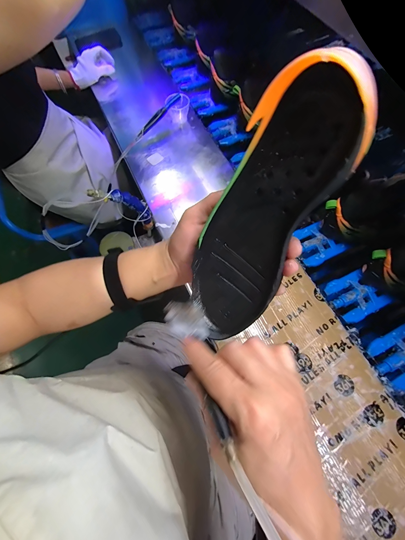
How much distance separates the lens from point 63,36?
876 mm

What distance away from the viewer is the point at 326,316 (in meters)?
0.473

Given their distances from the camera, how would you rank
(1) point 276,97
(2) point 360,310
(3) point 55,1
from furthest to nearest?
(2) point 360,310, (3) point 55,1, (1) point 276,97

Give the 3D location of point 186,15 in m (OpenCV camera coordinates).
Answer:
(-0.055, -0.871, 0.839)

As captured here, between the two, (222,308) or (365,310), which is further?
(365,310)

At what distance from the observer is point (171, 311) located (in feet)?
0.904

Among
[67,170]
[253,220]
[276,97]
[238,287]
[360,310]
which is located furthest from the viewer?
[67,170]

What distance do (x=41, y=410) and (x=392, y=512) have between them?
505 mm

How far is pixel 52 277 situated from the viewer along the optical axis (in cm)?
32.5

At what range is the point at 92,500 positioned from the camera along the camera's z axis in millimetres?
172

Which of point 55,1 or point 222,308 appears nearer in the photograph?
point 222,308

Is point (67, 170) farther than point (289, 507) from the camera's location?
Yes

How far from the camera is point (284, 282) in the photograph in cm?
50.2

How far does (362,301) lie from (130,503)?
1.743 ft

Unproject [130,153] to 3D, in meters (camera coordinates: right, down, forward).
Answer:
(-0.192, -0.310, 0.655)

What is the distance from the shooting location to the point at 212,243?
0.269 m

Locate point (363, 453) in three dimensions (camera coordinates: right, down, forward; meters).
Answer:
(0.256, 0.292, 0.390)

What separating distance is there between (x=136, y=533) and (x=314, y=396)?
34.2cm

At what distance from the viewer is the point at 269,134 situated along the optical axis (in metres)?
0.203

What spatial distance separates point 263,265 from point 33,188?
749mm

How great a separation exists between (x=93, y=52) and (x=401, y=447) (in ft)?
3.872

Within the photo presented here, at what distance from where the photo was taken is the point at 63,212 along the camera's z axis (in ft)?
2.513

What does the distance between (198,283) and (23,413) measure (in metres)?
0.200
